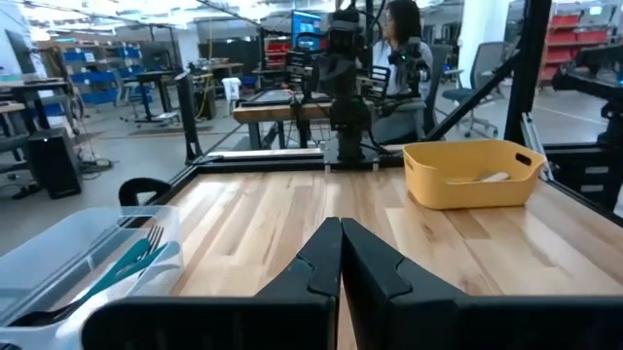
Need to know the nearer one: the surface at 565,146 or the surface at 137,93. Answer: the surface at 565,146
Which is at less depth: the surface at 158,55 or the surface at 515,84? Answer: the surface at 515,84
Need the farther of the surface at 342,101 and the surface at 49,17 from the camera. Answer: the surface at 49,17
